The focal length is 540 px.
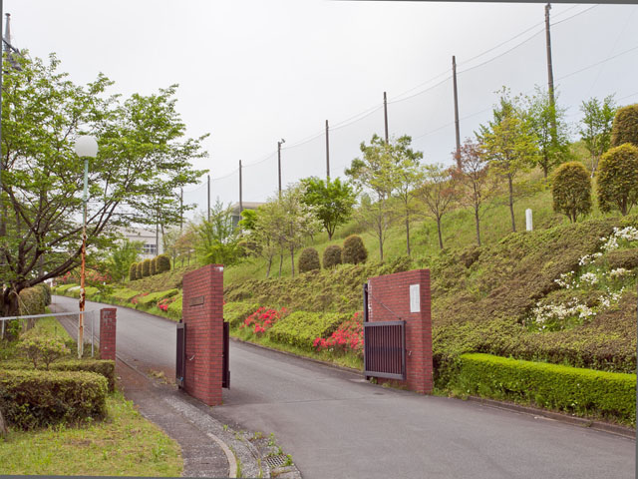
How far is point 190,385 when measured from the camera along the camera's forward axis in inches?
382

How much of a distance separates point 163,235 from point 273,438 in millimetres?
32232

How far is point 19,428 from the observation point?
20.3 ft

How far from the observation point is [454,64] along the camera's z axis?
2388 centimetres

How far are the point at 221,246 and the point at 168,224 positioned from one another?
35.7ft

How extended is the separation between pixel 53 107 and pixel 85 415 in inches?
308

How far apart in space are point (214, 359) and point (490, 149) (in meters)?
11.0

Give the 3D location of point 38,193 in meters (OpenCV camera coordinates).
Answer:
(-6.01, -0.99, 11.60)

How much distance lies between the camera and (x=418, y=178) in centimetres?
1766

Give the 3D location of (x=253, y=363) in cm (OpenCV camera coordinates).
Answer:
(-162, 308, 1345)

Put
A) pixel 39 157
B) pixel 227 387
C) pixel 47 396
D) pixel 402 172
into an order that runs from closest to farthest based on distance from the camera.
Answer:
pixel 47 396
pixel 227 387
pixel 39 157
pixel 402 172

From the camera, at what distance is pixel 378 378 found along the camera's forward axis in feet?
35.9

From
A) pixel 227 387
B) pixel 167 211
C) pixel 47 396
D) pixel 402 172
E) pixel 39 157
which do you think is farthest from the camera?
pixel 402 172

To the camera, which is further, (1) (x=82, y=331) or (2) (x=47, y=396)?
(1) (x=82, y=331)

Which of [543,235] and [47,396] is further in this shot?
[543,235]

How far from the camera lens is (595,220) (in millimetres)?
11992

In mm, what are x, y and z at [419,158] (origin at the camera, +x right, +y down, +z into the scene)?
(5874, -4764, 31766)

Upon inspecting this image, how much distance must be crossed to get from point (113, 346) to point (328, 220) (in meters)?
19.7

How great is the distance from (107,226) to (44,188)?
8.45 ft

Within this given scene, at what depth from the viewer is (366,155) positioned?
25.1 meters

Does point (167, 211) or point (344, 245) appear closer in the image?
point (167, 211)

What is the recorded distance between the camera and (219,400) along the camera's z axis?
28.6 feet

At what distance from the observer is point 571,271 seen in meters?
10.6
